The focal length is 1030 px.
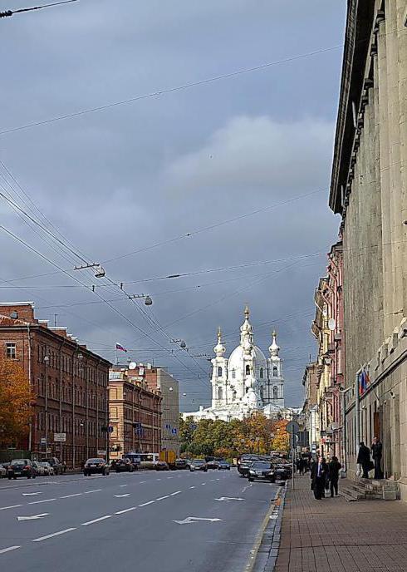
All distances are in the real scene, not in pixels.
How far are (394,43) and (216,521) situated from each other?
1867cm

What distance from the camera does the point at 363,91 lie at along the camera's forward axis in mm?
47125

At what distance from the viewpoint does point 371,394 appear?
43.4 m

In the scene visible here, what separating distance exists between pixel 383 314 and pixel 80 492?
13563 mm

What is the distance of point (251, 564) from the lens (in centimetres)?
1520

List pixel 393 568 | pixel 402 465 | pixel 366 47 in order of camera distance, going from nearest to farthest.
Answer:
pixel 393 568 < pixel 402 465 < pixel 366 47

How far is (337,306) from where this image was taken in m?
77.7

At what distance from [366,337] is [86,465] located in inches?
1390

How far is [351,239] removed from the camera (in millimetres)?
59594

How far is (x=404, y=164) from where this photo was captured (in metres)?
31.7

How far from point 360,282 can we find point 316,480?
19658 mm

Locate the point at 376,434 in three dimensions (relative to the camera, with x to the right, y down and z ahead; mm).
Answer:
(7092, 6072, 42031)

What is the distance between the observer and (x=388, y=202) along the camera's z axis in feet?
122

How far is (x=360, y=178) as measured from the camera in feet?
169

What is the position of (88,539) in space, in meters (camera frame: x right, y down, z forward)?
(-2.09, 4.60, 18.62)

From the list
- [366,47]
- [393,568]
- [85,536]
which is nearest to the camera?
[393,568]

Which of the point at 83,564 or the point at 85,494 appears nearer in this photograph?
the point at 83,564

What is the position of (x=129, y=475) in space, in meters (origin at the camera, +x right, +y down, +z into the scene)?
(-5.64, 14.49, 78.69)

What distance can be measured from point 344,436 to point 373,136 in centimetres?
2470

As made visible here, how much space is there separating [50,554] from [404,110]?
67.6 ft

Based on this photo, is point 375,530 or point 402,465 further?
point 402,465

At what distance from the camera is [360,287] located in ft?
172

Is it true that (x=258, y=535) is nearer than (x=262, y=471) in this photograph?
Yes
